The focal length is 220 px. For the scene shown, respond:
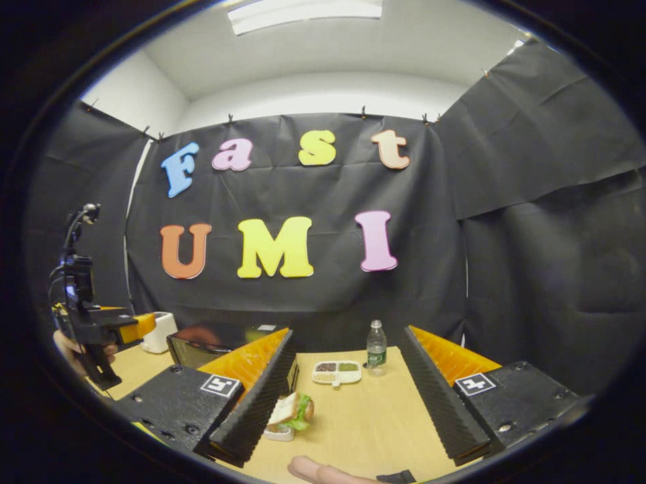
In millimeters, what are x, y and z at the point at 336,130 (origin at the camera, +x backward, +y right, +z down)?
(-1059, 64, -706)

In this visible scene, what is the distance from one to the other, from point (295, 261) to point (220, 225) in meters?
0.42

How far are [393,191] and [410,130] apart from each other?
488 mm

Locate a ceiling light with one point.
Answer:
[304, 8]

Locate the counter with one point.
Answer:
(371,417)

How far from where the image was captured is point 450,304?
89.0cm

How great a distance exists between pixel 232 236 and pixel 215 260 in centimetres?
15.5

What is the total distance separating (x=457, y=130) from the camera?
0.80 m

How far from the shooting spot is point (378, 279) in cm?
93.9

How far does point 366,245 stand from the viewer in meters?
0.96

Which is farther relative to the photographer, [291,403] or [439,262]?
[439,262]

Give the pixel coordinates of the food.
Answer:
(291, 410)

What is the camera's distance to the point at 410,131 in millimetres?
1029

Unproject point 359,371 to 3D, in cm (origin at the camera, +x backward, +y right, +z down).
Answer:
(-56.8, 10.6, 46.5)

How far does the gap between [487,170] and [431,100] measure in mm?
951

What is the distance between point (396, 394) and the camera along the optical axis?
42.0cm

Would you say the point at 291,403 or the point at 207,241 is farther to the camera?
the point at 207,241

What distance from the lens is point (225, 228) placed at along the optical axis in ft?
3.21

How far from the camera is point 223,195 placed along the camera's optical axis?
1007 millimetres
